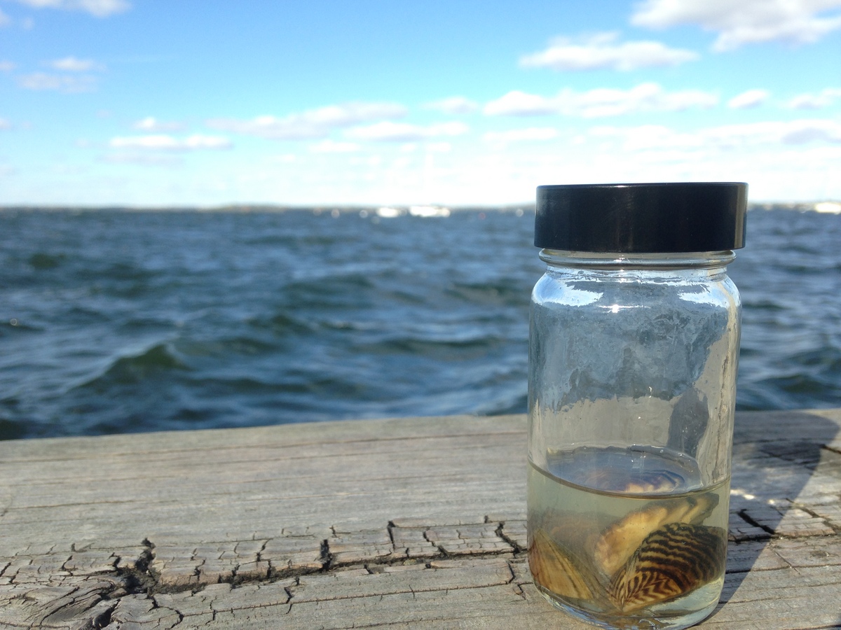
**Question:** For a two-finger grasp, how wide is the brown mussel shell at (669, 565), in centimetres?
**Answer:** 1.5

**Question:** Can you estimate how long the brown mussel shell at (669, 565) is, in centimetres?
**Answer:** 2.8

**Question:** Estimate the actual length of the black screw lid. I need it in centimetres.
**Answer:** 4.2

